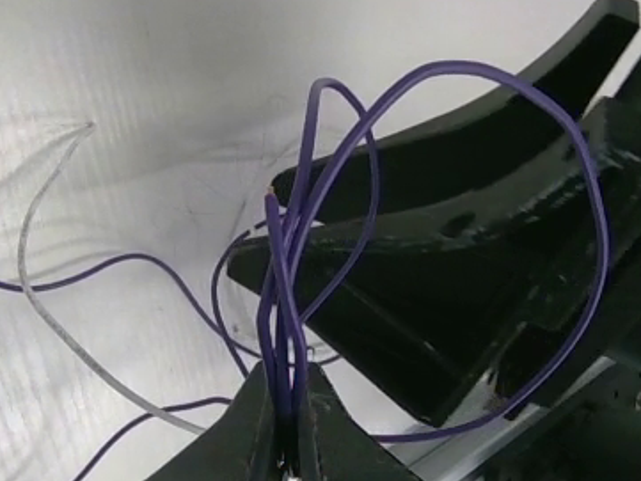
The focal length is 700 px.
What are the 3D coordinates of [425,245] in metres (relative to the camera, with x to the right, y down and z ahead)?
(0.025, 0.002, 0.178)

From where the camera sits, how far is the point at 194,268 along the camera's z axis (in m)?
0.259

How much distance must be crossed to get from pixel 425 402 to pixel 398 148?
80 mm

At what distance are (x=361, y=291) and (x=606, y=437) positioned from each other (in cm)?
31.7

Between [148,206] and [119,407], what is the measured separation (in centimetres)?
7.3

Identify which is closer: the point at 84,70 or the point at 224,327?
the point at 84,70

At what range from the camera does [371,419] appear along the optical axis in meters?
0.336

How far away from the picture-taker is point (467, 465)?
394mm

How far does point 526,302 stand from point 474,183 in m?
0.060

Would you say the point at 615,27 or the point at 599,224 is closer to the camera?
the point at 599,224

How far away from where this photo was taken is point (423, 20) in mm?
342

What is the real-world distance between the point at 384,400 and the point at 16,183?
0.666 feet

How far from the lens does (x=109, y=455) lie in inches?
9.38

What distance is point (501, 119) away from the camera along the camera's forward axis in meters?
0.211

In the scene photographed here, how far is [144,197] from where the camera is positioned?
24.4 centimetres

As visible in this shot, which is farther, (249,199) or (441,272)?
(249,199)

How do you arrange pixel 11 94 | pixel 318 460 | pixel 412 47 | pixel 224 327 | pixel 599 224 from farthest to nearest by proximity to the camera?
1. pixel 412 47
2. pixel 224 327
3. pixel 11 94
4. pixel 599 224
5. pixel 318 460

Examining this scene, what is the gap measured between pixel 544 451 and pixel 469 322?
0.928 ft

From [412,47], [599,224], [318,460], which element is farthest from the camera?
[412,47]

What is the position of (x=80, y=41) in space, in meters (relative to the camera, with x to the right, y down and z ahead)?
(-0.079, -0.064, 0.227)

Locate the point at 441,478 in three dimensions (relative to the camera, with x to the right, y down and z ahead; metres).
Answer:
(0.065, 0.132, 0.377)

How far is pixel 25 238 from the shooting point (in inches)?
8.53

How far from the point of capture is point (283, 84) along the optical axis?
0.285 meters
